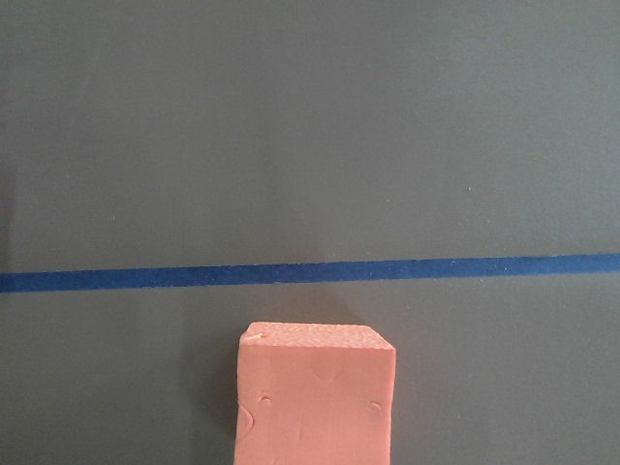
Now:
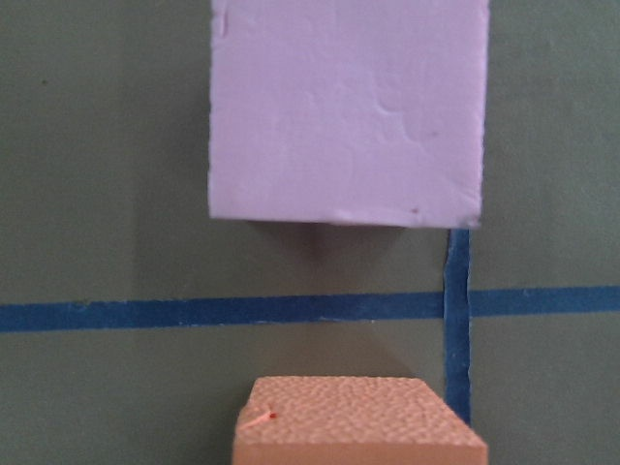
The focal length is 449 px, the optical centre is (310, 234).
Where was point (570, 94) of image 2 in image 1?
[33, 131]
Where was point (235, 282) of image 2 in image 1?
out of view
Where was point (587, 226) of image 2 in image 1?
[45, 227]
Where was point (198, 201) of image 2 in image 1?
out of view
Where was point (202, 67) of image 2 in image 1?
out of view
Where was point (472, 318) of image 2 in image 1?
out of view
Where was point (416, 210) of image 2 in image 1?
out of view
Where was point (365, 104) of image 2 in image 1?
out of view
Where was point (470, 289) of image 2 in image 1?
out of view
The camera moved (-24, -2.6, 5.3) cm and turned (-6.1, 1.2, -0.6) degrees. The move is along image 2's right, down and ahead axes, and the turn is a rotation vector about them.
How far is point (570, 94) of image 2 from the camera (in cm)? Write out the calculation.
Same point in image 1: (33, 131)
Lens distortion: small
Corrected for the turn = (33, 131) rotated by (6.1, -1.2, 0.6) degrees = (12, 74)
Parallax in x = 12 - 570 = -558 px
Pixels from centre = 12 - 310 = -298 px
Depth = (focal length * move right - pixels from centre * move ahead) / parallax = (449 * (-24) - (-298) * 5.3) / (-558) = (-10776 - (-1579.4)) / (-558) = -9196.6 / (-558) = 16.5 cm
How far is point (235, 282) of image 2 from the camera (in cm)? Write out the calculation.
Same point in image 1: out of view, so can't triangulate
Depth by eye ≈ 16.1 cm
